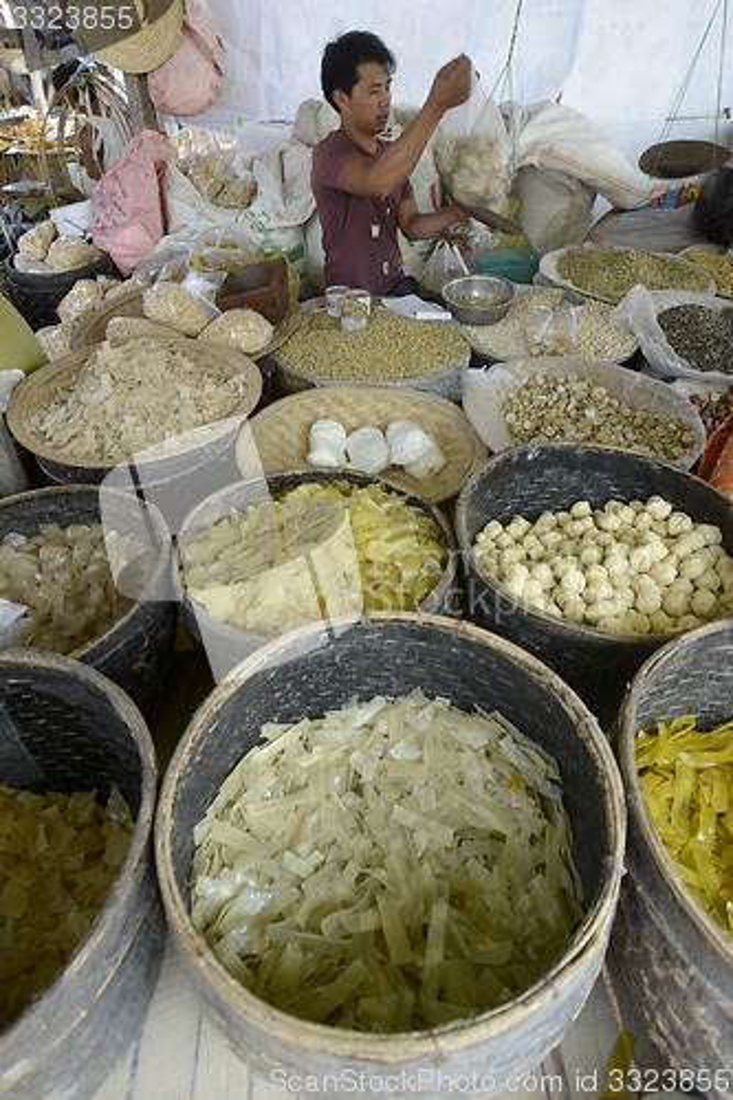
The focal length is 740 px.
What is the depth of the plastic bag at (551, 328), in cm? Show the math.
Opposite edges: (560, 300), (560, 355)
True size ≈ 19.0 cm
Apparent size = 355 - 300 = 55 px
Depth = focal length × true size / apparent size = 740 × 19.0 / 55 = 255.6 cm
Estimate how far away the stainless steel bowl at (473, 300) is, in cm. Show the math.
Opposite edges: (441, 294), (515, 294)
True size ≈ 28.3 cm
Apparent size = 515 - 441 = 74 px
Depth = focal length × true size / apparent size = 740 × 28.3 / 74 = 283.0 cm
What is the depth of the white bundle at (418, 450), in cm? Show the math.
Opposite edges: (389, 457), (445, 457)
True size ≈ 16.2 cm
Apparent size = 445 - 389 = 56 px
Depth = focal length × true size / apparent size = 740 × 16.2 / 56 = 214.1 cm
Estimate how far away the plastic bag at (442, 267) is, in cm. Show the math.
Opposite edges: (421, 281), (462, 252)
True size ≈ 21.4 cm
Apparent size = √((462 - 421)² + (281 - 252)²) = 50 px
Depth = focal length × true size / apparent size = 740 × 21.4 / 50 = 316.7 cm
